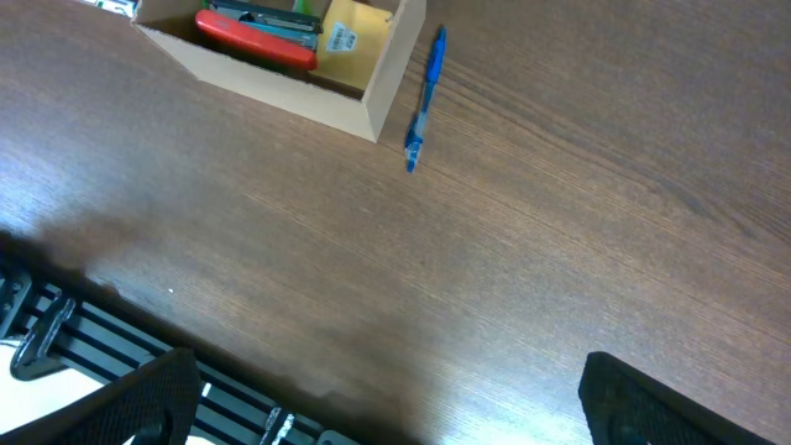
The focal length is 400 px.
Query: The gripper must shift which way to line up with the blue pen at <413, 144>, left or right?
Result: Right
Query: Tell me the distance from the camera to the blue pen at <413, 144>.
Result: Approximately 0.379 m
